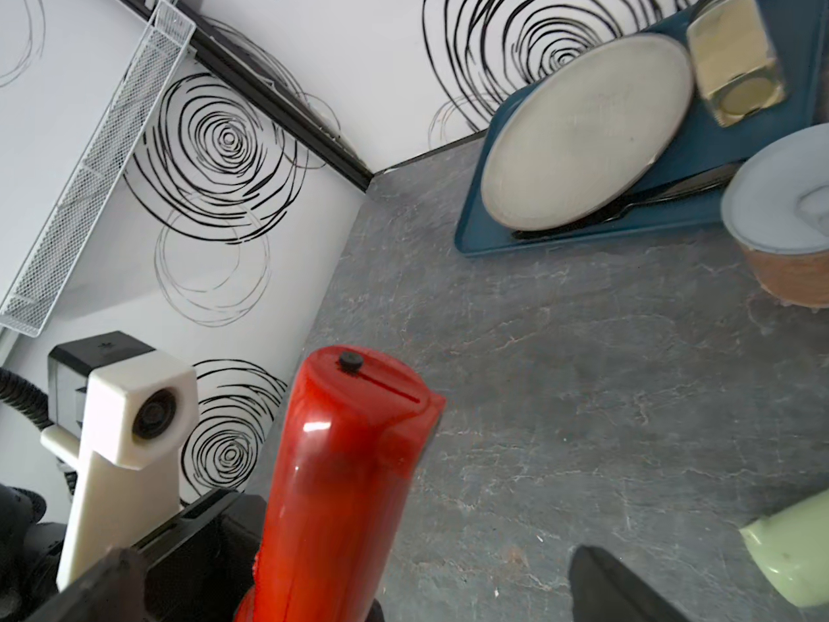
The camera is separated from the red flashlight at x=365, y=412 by 0.10 m.
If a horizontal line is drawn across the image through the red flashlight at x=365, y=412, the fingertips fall below it.
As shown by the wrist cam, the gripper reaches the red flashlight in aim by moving up.
